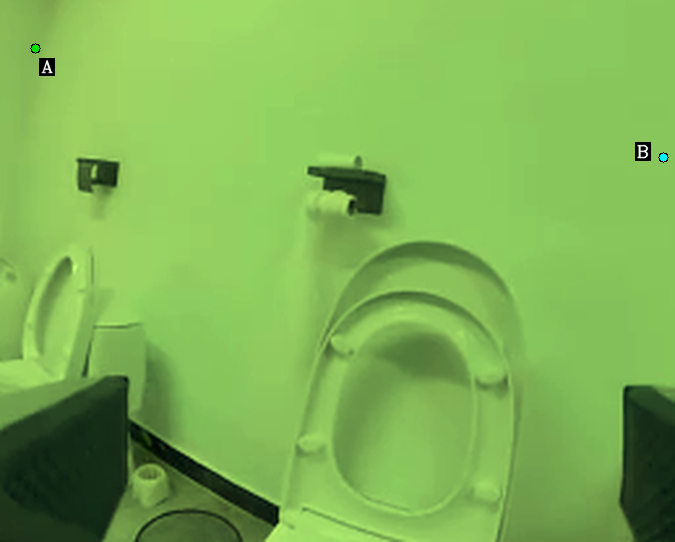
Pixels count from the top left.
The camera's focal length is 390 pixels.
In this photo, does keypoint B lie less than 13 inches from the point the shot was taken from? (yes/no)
no
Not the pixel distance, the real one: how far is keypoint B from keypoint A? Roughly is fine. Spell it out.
one hundred eighteen inches
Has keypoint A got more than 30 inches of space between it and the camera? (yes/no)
yes
